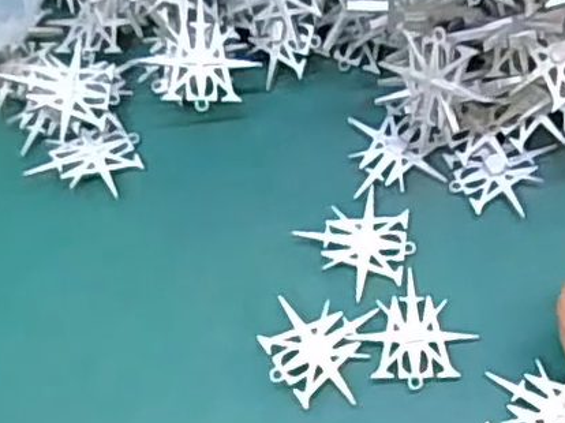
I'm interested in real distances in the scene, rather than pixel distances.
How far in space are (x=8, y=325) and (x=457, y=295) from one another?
0.157 metres

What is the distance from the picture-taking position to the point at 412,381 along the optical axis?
263mm

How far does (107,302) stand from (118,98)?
0.082 m

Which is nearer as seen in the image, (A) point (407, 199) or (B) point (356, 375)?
(B) point (356, 375)

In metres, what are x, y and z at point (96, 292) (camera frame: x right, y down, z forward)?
(-0.065, 0.029, 0.295)

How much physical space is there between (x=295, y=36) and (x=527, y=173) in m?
0.101

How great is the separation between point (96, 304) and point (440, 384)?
0.122 m

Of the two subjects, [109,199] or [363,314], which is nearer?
[363,314]

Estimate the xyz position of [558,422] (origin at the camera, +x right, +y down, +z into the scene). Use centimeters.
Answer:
(8.7, 6.6, 24.9)

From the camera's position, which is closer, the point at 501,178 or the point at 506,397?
the point at 506,397

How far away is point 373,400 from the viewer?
0.859 feet

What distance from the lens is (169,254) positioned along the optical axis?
0.974 feet

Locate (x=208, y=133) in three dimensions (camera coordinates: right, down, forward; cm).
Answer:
(-2.8, -3.0, 31.9)

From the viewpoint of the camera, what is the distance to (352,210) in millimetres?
292

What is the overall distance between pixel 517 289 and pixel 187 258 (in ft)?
0.379

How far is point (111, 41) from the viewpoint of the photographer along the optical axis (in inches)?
13.26

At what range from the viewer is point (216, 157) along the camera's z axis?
12.33 inches

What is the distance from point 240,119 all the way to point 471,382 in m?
0.133

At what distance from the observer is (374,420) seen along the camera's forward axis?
10.20 inches

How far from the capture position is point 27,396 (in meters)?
0.281

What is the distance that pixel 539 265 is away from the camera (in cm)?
27.6
